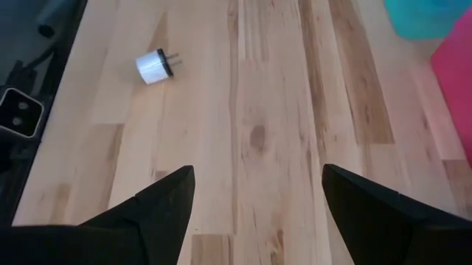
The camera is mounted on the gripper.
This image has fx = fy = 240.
- L/R of the white USB charger w.r.t. gripper: left
- the white USB charger distance from viewpoint: 0.276 m
